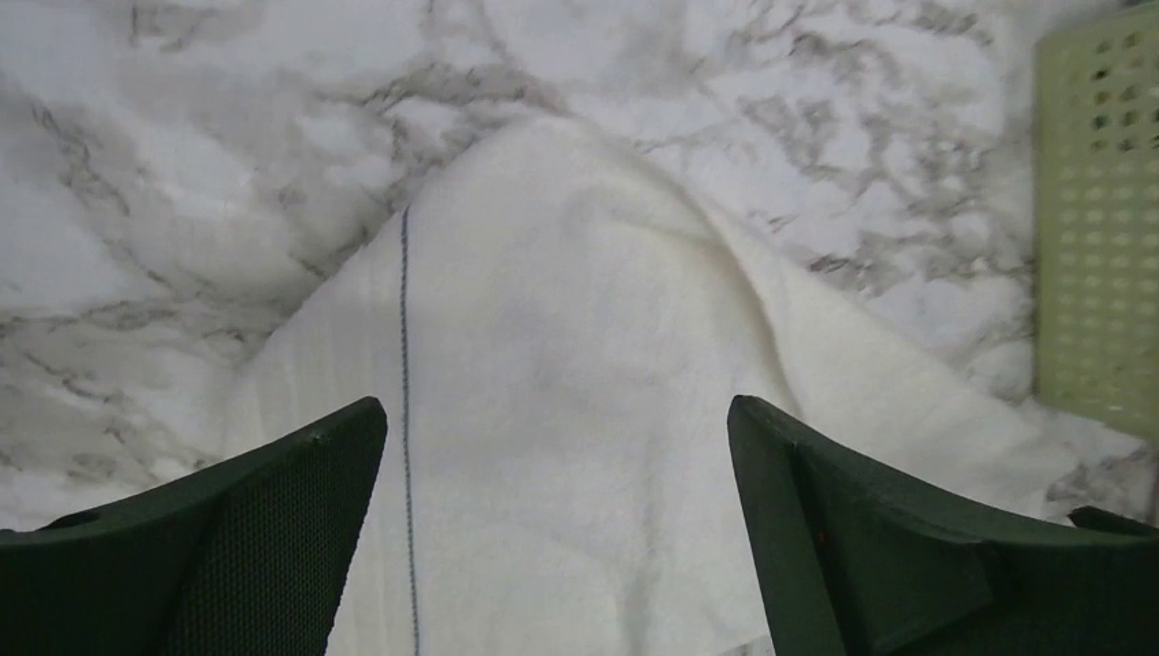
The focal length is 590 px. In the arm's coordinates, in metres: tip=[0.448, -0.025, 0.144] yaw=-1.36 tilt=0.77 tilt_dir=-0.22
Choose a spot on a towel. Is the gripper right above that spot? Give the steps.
Towel: at (574, 356)
Where the gripper would land: (452, 324)
Gap right in the picture ~ 0.061 m
Gap up in the picture ~ -0.021 m
Picture right, in the arm's axes = (cos(yaw), sin(yaw)) = (cos(-1.36), sin(-1.36)) = (0.209, -0.978)
Picture up, in the arm's axes = (-sin(yaw), cos(yaw)) = (0.978, 0.209)
Move = gap right * picture right + gap up * picture up = 0.061 * (0.209, -0.978) + (-0.021) * (0.978, 0.209) = (-0.008, -0.064) m
New position = tip + move = (0.448, -0.025) + (-0.008, -0.064) = (0.440, -0.089) m
Distance to move = sqrt((-0.008)**2 + (-0.064)**2) = 0.064 m
Lined up (within 0.02 m)? 0.064 >= 0.02, so no
